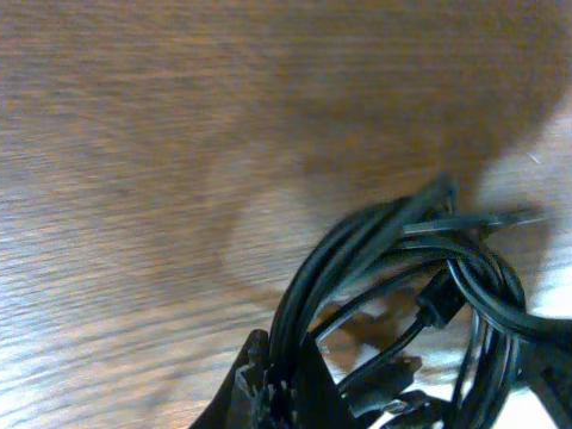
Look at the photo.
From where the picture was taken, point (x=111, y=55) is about 0.094 m away.
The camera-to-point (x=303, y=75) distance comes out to 0.109 m.
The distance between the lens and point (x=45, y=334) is 0.112 m.
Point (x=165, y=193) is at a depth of 0.108 m.
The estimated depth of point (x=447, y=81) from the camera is 0.123 m.
